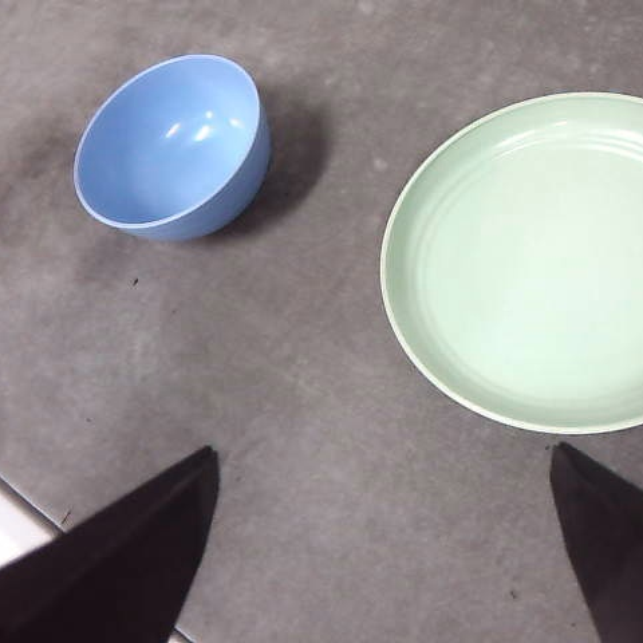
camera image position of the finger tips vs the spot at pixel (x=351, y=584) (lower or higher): Higher.
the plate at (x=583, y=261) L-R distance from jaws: Right 110mm.
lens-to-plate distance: 337mm.
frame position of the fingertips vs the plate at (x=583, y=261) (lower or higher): Lower.
